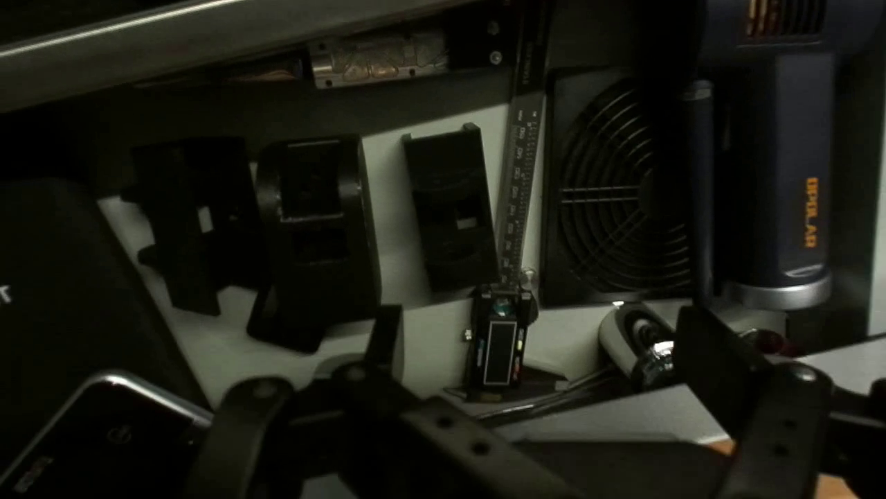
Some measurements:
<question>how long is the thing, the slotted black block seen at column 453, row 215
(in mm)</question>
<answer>74</answer>
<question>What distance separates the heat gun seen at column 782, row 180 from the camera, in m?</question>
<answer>0.224</answer>
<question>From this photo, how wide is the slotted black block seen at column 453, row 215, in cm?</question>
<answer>3.5</answer>
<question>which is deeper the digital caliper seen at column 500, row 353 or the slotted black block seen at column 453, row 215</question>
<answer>digital caliper</answer>
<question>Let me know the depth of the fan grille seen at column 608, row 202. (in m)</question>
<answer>0.267</answer>
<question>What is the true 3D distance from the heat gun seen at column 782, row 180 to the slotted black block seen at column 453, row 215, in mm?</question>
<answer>146</answer>
